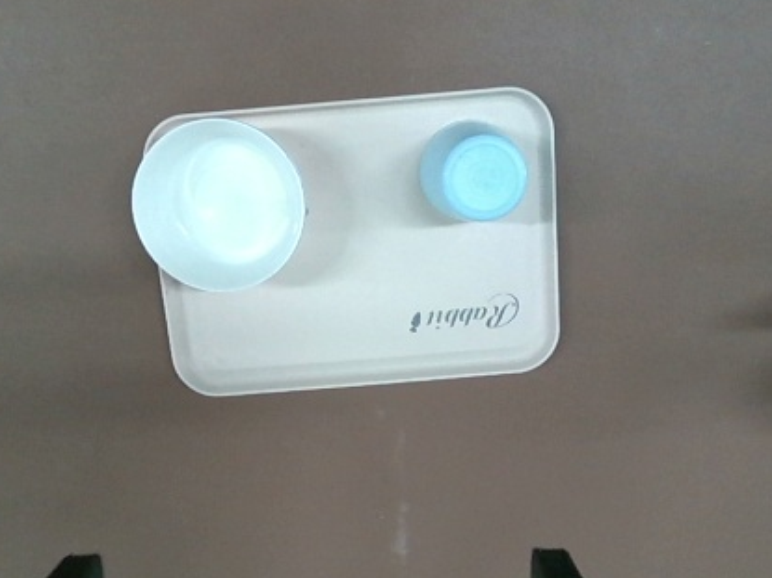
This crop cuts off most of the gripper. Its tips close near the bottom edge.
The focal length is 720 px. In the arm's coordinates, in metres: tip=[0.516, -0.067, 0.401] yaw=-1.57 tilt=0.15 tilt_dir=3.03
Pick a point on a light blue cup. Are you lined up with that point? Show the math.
Light blue cup: at (469, 168)
Spot straight below the gripper: (361, 250)
Offset right in the picture ≈ 0.071 m
Offset up in the picture ≈ 0.068 m
Picture right, in the arm's axes = (cos(yaw), sin(yaw)) = (cos(-1.57), sin(-1.57)) = (0.001, -1.000)
Picture up, in the arm's axes = (-sin(yaw), cos(yaw)) = (1.000, 0.001)
Move = offset right * picture right + offset up * picture up = 0.071 * (0.001, -1.000) + 0.068 * (1.000, 0.001) = (0.068, -0.071) m
Target = tip + move = (0.516, -0.067) + (0.068, -0.071) = (0.584, -0.138) m
Distance to move = sqrt(0.068^2 + (-0.071)^2) = 0.098 m
Lined up (within 0.02 m)? 0.098 >= 0.02, so no
